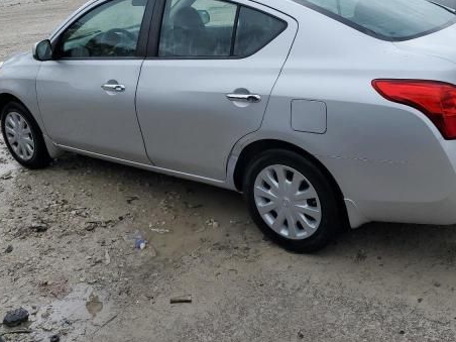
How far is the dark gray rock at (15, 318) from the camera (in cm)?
310.4
